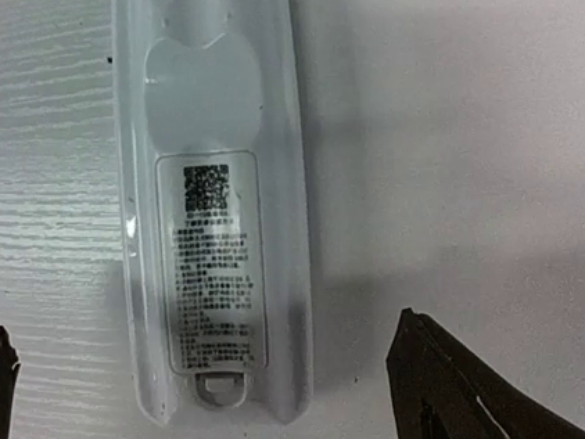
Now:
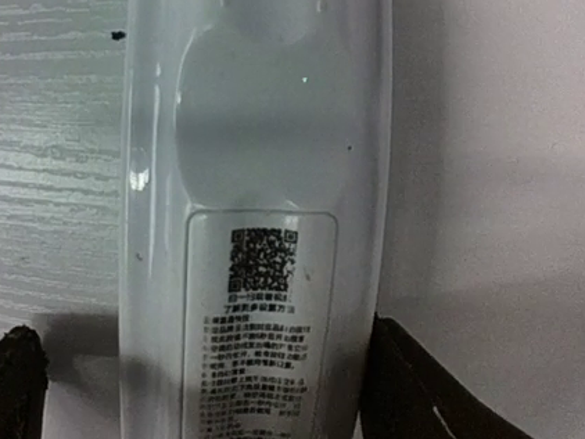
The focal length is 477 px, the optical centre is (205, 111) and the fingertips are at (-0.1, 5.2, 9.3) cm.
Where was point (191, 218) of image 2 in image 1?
[158, 162]
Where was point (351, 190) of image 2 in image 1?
[266, 138]
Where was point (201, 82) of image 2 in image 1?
[157, 77]
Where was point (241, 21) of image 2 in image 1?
[178, 34]
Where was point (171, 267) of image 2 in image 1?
[150, 202]
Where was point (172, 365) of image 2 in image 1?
[156, 277]
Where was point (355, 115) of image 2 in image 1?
[262, 85]
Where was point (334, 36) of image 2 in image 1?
[240, 35]
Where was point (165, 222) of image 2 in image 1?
[144, 172]
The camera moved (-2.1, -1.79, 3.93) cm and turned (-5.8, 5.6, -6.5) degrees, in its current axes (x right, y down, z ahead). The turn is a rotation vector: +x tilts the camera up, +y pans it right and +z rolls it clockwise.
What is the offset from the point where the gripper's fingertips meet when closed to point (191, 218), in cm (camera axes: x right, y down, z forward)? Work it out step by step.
Same point in image 1: (158, 162)
Lens distortion: small
Corrected for the turn = (158, 162) rotated by (5.8, -5.6, 6.5) degrees = (108, 106)
Shift in y = 106 - 218 = -112 px
Pixels from centre = 106 - 111 = -5 px
Depth = (focal length * move down - pixels from centre * move ahead) / shift = (477 * (-1.79) - (-5) * 3.93) / (-112) = (-853.83 - (-19.65)) / (-112) = -834.18 / (-112) = 7.4 cm
Right of the camera = (x - centre x) * depth / focal length = (191 - 205) * 7.4 / 477 = -0.2 cm
Down from the camera = (y - centre y) * depth / focal length = (218 - 111) * 7.4 / 477 = 1.7 cm
From the fingertips = (right, down, depth) - fingertips = (-0.2, 1.7, 7.4) - (-0.1, 5.2, 9.3) = (-0.1, -3.5, -1.9) cm
Between the fingers? no
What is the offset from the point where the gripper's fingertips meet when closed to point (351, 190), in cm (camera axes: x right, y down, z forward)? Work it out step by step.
Same point in image 1: (266, 138)
Lens distortion: small
Corrected for the turn = (266, 138) rotated by (5.8, -5.6, 6.5) degrees = (218, 94)
Shift in x = 218 - 351 = -133 px
Pixels from centre = 218 - 205 = 13 px
Depth = (focal length * move right - pixels from centre * move ahead) / shift = (477 * (-2.1) - 13 * 3.93) / (-133) = (-1001.7 - 51.09) / (-133) = -1052.79 / (-133) = 7.9 cm
Right of the camera = (x - centre x) * depth / focal length = (351 - 205) * 7.9 / 477 = 2.4 cm
Down from the camera = (y - centre y) * depth / focal length = (190 - 111) * 7.9 / 477 = 1.3 cm
From the fingertips = (right, down, depth) - fingertips = (2.4, 1.3, 7.9) - (-0.1, 5.2, 9.3) = (2.5, -3.9, -1.4) cm
Between the fingers? no
